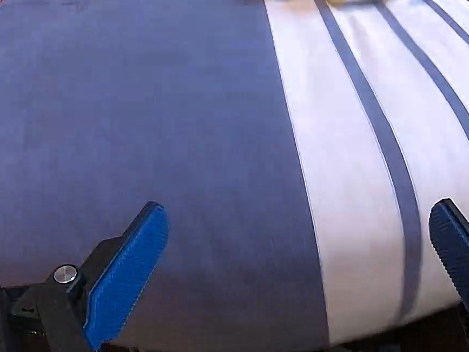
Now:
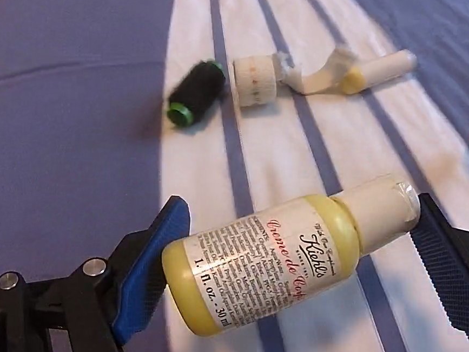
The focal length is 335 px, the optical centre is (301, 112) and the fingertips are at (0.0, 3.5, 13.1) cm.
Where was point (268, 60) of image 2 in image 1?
out of view
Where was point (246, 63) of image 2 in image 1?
out of view
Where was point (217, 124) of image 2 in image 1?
out of view
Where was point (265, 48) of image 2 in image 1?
out of view
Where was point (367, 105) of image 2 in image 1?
[422, 0]
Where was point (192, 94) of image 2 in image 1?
out of view
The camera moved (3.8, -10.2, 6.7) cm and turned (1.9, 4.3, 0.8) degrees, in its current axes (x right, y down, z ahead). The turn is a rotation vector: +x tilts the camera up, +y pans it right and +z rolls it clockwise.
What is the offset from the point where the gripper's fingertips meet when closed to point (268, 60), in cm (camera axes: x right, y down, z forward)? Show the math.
Match in image 1: out of view, so can't triangulate
Depth ≈ 22.1 cm
Right of the camera = (x - centre x) × depth / focal length = (268 - 301) × 22.1 / 335 = -2.2 cm
Down from the camera = (y - centre y) × depth / focal length = (60 - 112) × 22.1 / 335 = -3.4 cm
From the fingertips = (right, down, depth) - fingertips = (-2.2, -3.4, 22.1) - (0.0, 3.5, 13.1) = (-2.2, -6.9, 9.0) cm
Between the fingers? no
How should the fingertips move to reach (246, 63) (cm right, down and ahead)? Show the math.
Match in image 1: out of view, so can't triangulate
Depth ≈ 21.6 cm
Right of the camera ≈ -3.6 cm
Down from the camera ≈ -3.3 cm
From the fingertips = (right, down, depth) - fingertips = (-3.6, -3.3, 21.6) - (0.0, 3.5, 13.1) = (-3.6, -6.8, 8.5) cm
Between the fingers? no
